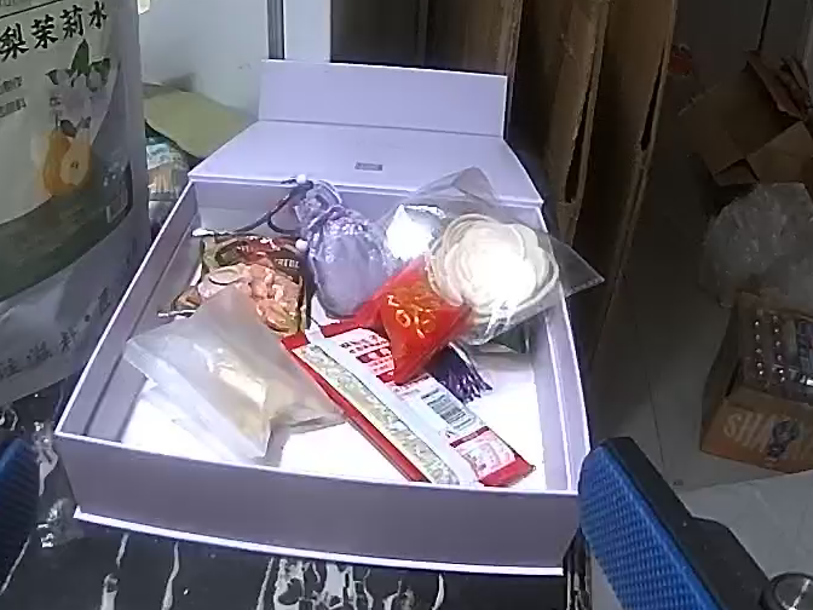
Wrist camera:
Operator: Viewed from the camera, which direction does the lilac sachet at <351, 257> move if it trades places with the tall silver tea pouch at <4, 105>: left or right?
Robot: Left
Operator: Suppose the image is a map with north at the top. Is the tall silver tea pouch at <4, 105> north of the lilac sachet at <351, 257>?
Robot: Yes
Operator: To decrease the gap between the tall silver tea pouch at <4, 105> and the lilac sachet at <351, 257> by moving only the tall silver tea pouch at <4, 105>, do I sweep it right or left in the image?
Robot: Right
